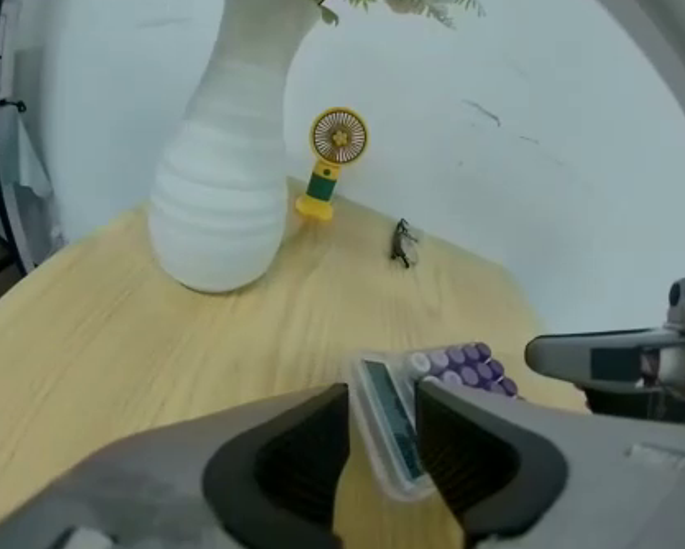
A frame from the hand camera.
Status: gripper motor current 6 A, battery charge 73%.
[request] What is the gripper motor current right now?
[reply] The gripper motor current is 6 A.
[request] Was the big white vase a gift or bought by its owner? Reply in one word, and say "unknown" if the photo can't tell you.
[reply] Unknown
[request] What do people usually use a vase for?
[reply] Holding and displaying flowers
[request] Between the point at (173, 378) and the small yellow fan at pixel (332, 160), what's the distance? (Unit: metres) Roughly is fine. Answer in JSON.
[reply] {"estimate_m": 0.29}
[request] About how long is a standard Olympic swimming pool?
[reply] An Olympic swimming pool is 50 metres long.
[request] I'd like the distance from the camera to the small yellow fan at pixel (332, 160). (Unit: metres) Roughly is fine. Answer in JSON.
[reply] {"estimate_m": 0.31}
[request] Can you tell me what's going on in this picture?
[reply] A gripper hovers over a light wooden table that holds a white vase, a small yellow fan, a pair of glasses and a clear case beside some purple-topped cylinders.
